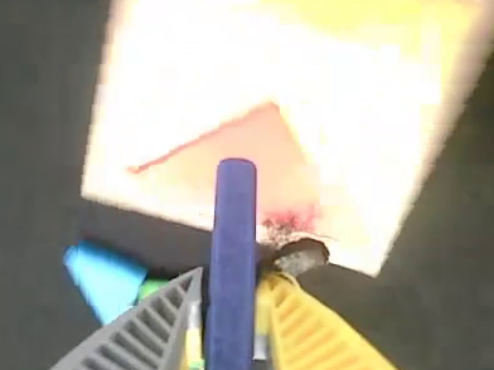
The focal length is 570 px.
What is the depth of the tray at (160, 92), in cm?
20.6
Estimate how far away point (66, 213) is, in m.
0.25
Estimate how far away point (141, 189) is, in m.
0.23
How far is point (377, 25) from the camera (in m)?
0.20
